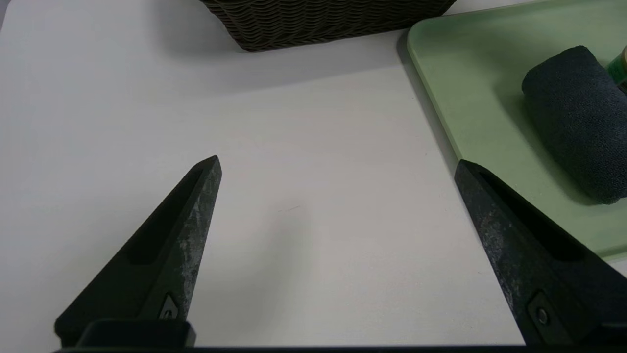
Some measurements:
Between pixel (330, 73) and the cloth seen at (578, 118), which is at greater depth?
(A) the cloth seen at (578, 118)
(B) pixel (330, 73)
(B)
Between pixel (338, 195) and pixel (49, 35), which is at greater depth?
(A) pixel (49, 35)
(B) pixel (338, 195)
(A)
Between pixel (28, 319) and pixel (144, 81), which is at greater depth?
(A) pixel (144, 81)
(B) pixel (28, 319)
(A)
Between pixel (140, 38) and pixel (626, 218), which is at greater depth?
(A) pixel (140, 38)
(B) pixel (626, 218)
(A)
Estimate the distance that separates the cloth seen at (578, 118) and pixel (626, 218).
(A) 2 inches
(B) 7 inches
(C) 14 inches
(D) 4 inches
(D)
